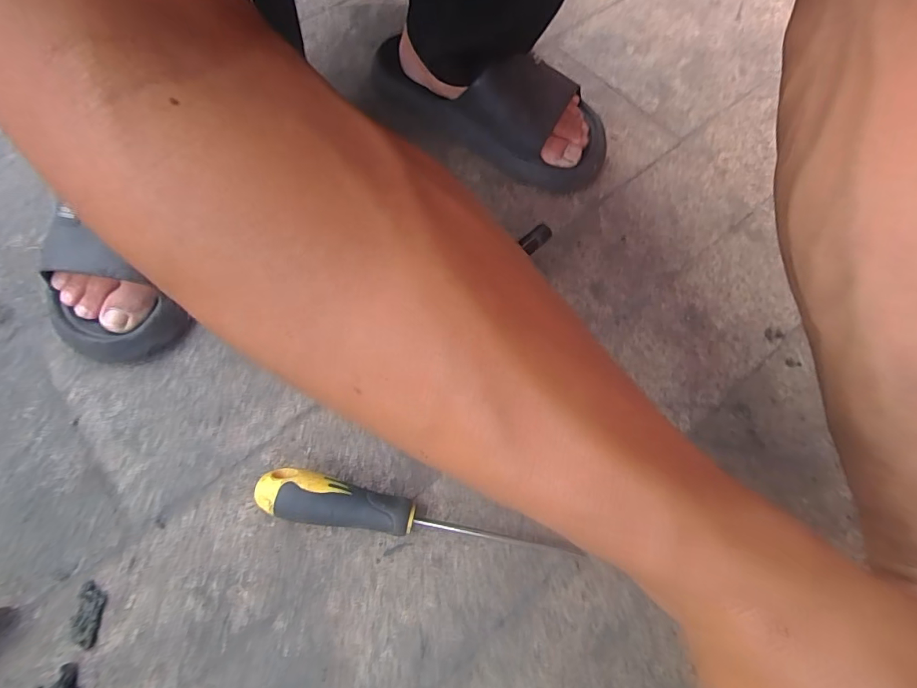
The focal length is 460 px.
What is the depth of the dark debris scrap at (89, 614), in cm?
30.4
